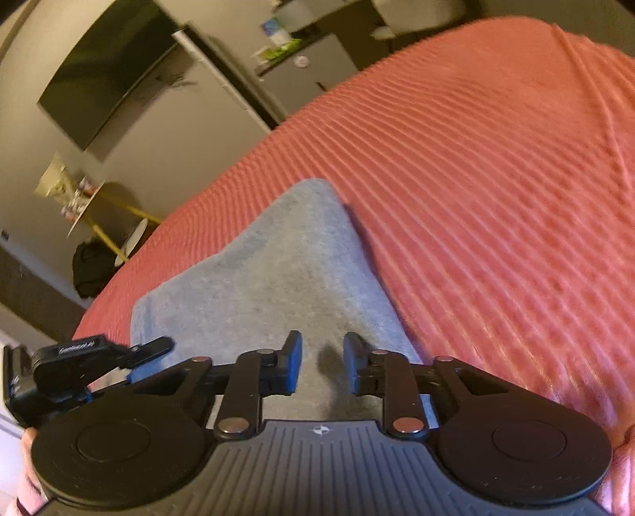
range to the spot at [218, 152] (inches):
69.3
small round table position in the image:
[85, 209]
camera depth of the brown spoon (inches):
no brown spoon in view
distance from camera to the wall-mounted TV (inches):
44.6
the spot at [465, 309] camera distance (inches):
6.6
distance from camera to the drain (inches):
not found
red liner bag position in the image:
red liner bag not visible
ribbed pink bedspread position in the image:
[495, 178]
